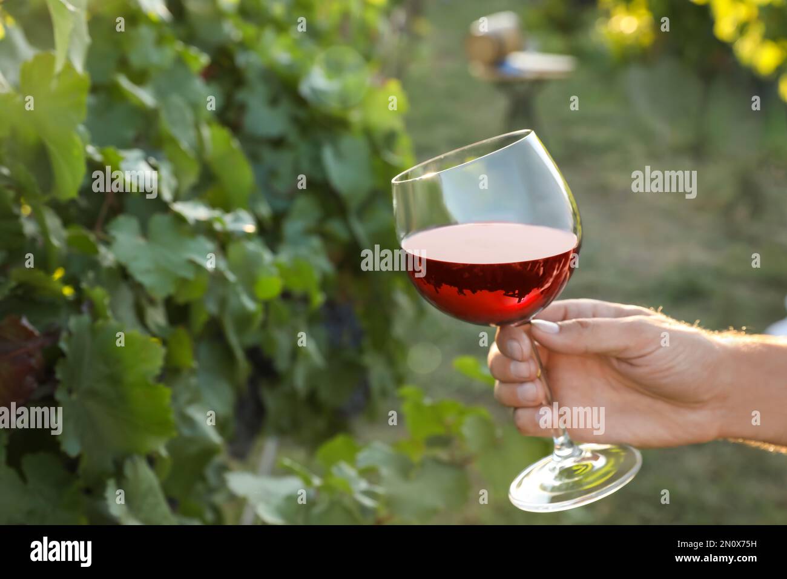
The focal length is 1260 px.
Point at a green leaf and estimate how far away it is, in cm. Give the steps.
Pixel: (110, 395)
Edge pixels: (101, 322), (109, 470)
Apparent span = sqrt((109 - 101)**2 + (470 - 322)**2) = 148 px
Real span ~ 9.8 cm
Depth = focal length * real span / apparent span = 1260 * 9.8 / 148 = 83.4 cm
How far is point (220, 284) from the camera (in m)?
1.02
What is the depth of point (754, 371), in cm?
99.9
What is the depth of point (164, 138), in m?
1.01
